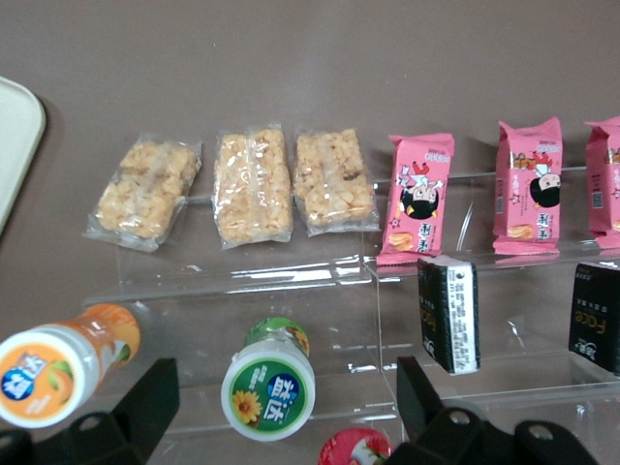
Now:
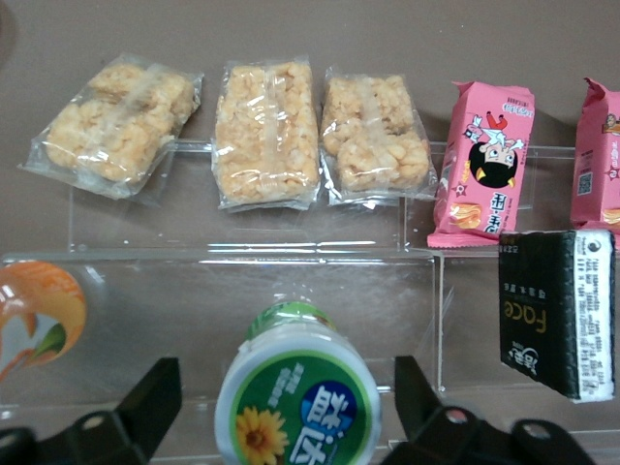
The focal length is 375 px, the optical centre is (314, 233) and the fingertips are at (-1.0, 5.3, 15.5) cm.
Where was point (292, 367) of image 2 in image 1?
[260, 367]
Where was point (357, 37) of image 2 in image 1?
[319, 96]
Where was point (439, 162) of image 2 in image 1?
[388, 193]
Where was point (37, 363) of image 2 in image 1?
[117, 369]
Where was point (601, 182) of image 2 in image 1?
[507, 206]
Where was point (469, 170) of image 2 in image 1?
[401, 208]
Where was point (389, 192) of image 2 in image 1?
[344, 227]
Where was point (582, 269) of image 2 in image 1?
[453, 290]
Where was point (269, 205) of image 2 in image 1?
[257, 243]
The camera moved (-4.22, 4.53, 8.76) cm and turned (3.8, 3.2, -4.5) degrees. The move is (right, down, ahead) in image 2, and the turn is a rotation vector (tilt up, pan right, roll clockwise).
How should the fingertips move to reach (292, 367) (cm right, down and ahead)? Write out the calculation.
Match in image 1: (260, 367)
Lens distortion: small
Corrected for the turn = (260, 367) rotated by (-3.8, -3.2, 4.5) degrees = (225, 392)
Shift in x = 225 − 292 = -67 px
Pixels from centre = 225 − 314 = -89 px
Depth = (focal length × move right − pixels from centre × move ahead) / shift = (375 × (-4.22) − (-89) × 8.76) / (-67) = (-1582.5 − (-779.64)) / (-67) = -802.86 / (-67) = 12.0 cm
Right of the camera = (x − centre x) × depth / focal length = (292 − 314) × 12.0 / 375 = -0.7 cm
Down from the camera = (y − centre y) × depth / focal length = (367 − 233) × 12.0 / 375 = 4.3 cm
Offset = (right, down, depth) − fingertips = (-0.7, 4.3, 12.0) − (-1.0, 5.3, 15.5) = (0.3, -1.0, -3.5) cm
Between the fingers? maybe
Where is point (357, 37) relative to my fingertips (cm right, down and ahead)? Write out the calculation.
Match in image 1: (319, 96)
Lens distortion: small
Corrected for the turn = (319, 96) rotated by (-3.8, -3.2, 4.5) degrees = (308, 124)
Shift in y = 124 − 37 = 87 px
Pixels from centre = 124 − 233 = -109 px
Depth = (focal length × move down − pixels from centre × move ahead) / shift = (375 × 4.53 − (-109) × 8.76) / 87 = (1698.75 − (-954.84)) / 87 = 2653.59 / 87 = 30.5 cm
Right of the camera ≈ 3.6 cm
Down from the camera ≈ -16.1 cm
Offset = (right, down, depth) − fingertips = (3.6, -16.1, 30.5) − (-1.0, 5.3, 15.5) = (4.6, -21.4, 15.0) cm
Between the fingers? no
